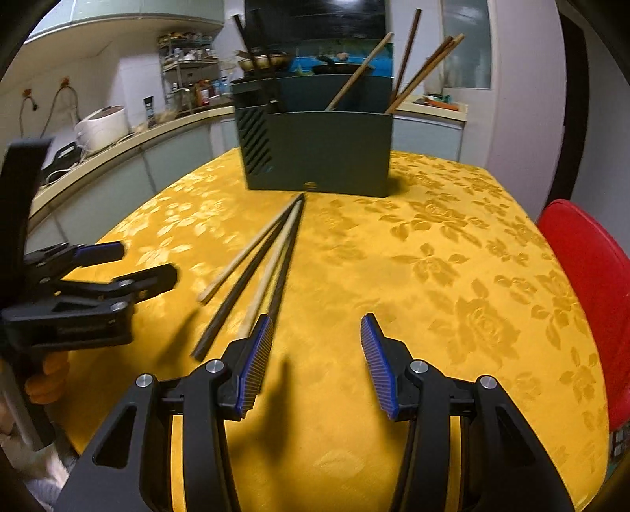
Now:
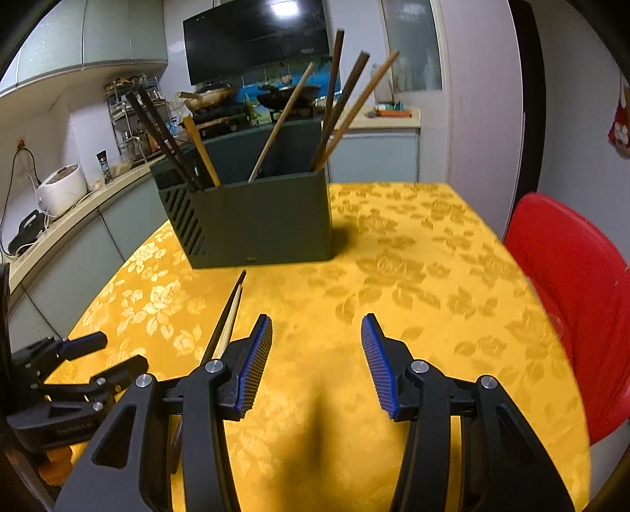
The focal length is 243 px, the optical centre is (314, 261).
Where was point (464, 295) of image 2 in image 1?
[501, 244]
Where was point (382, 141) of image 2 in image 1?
[428, 128]
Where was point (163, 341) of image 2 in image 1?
[213, 239]
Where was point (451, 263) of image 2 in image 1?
[489, 220]
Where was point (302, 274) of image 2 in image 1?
[358, 202]
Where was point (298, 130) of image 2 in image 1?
[372, 81]
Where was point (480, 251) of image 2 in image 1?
[513, 220]
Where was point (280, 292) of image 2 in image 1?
[338, 211]
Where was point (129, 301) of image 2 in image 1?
[175, 210]
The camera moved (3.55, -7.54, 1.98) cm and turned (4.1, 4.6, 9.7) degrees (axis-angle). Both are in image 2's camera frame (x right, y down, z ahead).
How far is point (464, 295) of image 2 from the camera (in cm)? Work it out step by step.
Same point in image 1: (501, 244)
Lens distortion: too large to triangulate
Depth: about 22.4 cm
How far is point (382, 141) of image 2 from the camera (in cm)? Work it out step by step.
Same point in image 1: (428, 128)
Lens distortion: too large to triangulate
Depth: about 85.9 cm
